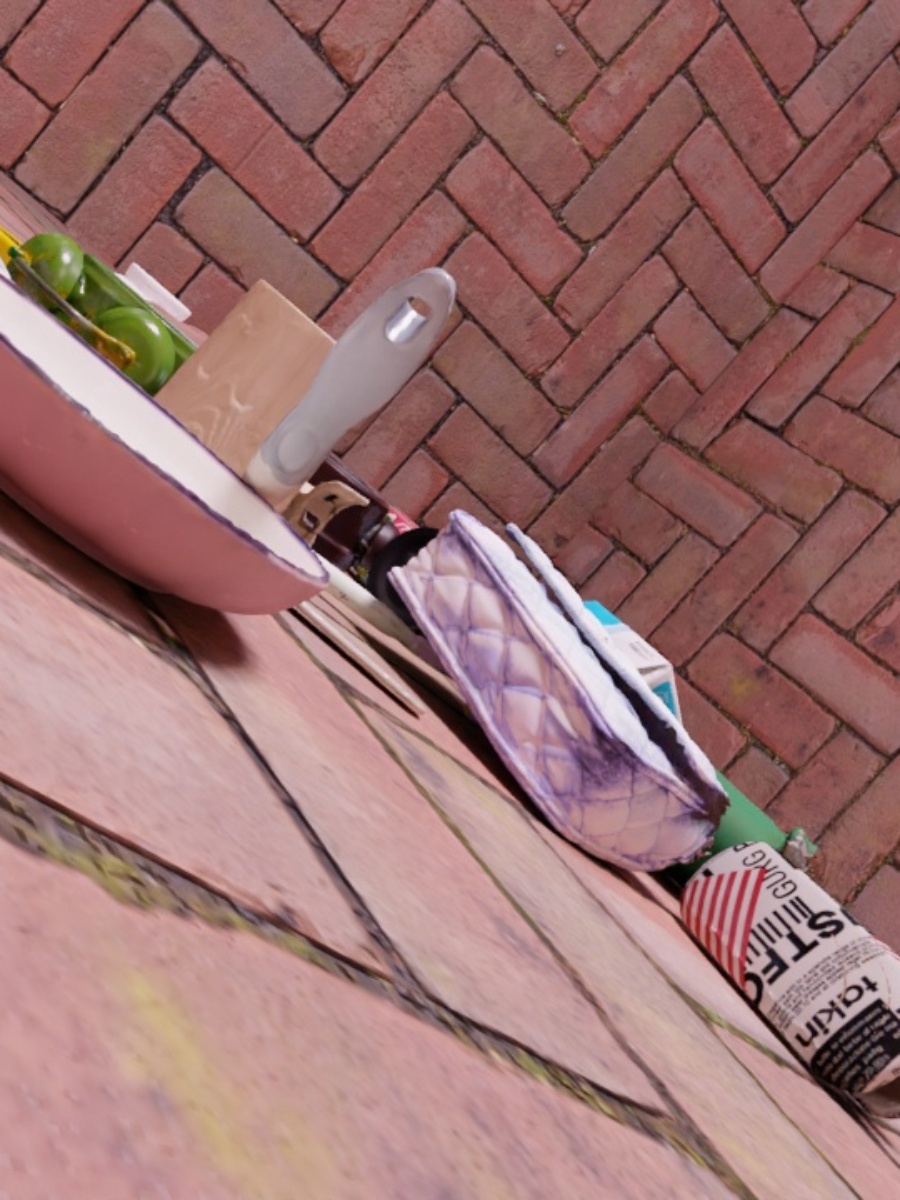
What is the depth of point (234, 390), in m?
0.71
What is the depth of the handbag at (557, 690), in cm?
79.4
